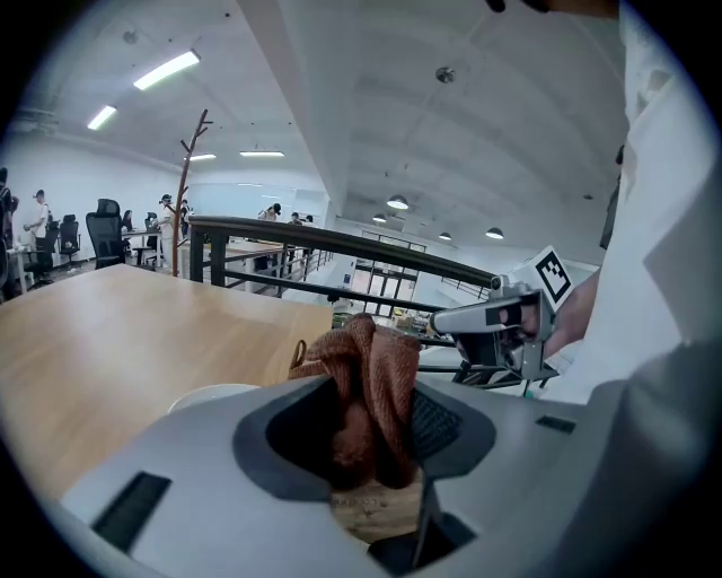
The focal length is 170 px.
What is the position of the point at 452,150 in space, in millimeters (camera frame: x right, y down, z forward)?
(1844, -2782, 2605)

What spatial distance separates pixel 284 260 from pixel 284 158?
3582 millimetres

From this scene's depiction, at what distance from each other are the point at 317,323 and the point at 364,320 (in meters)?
0.404

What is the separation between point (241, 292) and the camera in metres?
0.540

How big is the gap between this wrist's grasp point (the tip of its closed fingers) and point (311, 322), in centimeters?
39.2

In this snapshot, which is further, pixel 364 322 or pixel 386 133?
pixel 386 133

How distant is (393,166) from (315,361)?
15.411ft

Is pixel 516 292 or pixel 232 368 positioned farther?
pixel 232 368

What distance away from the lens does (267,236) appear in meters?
0.597

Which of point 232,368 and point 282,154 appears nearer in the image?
point 232,368

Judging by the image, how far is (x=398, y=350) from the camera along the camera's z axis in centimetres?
8.5

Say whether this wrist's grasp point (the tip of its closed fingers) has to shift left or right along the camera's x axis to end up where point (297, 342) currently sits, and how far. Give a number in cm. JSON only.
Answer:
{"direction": "left", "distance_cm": 15.2}

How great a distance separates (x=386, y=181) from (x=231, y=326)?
16.547 ft

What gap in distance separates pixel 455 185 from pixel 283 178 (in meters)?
4.628

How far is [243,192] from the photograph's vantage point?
3.908 metres

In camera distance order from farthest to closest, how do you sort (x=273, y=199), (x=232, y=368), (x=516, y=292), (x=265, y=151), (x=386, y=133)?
1. (x=273, y=199)
2. (x=265, y=151)
3. (x=386, y=133)
4. (x=232, y=368)
5. (x=516, y=292)

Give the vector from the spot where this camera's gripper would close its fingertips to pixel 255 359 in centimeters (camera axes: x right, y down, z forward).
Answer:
(-20.6, 7.9, 16.7)

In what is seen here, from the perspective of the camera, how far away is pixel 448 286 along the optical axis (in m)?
5.892

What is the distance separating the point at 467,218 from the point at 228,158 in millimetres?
7312

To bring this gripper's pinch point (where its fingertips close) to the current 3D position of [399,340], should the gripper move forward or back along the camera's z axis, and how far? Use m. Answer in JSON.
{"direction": "back", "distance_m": 0.022}

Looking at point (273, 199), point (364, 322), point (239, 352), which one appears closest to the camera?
point (364, 322)

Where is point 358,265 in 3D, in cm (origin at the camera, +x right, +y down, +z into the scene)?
(-10.6, -91.8, 660.1)

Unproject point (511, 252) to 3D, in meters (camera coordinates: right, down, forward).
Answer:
(4.901, -1.206, 4.414)

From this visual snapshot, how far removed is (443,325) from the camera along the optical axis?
0.616ft

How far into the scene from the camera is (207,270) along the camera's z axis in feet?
2.258

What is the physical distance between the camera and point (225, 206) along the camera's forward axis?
3.861 m

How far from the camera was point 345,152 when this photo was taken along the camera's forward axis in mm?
3371
